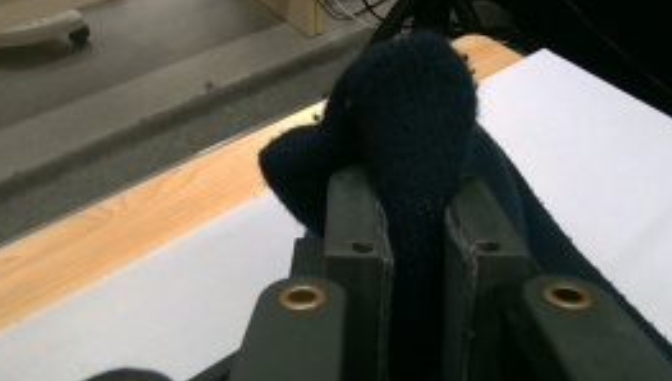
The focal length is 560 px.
- how far behind the knit at (415,126), depth-wise, is the point at (435,8)?
- Looks like 1.50 m.
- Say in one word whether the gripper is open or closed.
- Closed
- Checking: how far is the point at (310,331) from my camera right now?
- 0.06 m.
- Measure how far the point at (241,19) and the point at (231,88) are from each other.
- About 0.42 m apart.
- I'm trying to figure out if the point at (141,272) or the point at (231,88) is closer to the camera. Which?
- It looks like the point at (141,272) is nearer.
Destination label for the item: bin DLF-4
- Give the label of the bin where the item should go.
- Bin DLF-4
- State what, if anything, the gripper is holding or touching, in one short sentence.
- The gripper is holding a piece of dark blue knitted fabric between its jaws.
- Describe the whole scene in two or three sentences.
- Two dark jaws with brass-coloured ringed holes are in the foreground, with dark blue knitted fabric bunched up between them. Below is a white sheet on a light wooden surface. A grey floor, some cables and part of a wheeled base can be seen in the background.
